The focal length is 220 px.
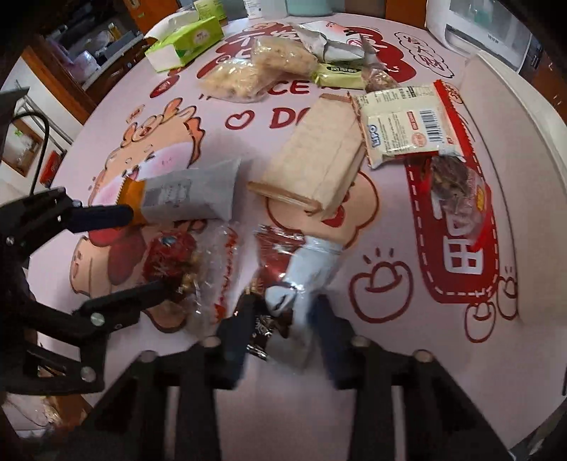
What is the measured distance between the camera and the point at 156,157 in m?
0.187

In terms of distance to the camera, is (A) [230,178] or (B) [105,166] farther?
(B) [105,166]

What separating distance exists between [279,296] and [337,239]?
5.4cm

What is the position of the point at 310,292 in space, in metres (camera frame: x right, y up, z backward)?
(0.014, -0.025, -0.111)

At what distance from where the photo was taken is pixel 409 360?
0.063 m

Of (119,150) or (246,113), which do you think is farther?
(119,150)

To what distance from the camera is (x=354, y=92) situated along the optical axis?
0.178m

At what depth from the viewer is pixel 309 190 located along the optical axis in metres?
0.134

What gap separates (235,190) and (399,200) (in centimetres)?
12.2

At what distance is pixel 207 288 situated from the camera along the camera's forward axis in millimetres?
133

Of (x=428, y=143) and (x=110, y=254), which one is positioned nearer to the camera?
(x=428, y=143)

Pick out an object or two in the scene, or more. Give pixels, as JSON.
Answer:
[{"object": "white bin", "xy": [511, 117]}]

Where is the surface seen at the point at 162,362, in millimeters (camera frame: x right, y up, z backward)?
(-46, -45, -64)

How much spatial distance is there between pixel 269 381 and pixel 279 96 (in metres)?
0.251

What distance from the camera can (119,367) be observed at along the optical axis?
12.8 cm

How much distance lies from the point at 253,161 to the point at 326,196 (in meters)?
0.072

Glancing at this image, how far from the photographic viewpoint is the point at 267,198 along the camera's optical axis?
0.153m

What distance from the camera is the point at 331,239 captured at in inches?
5.44
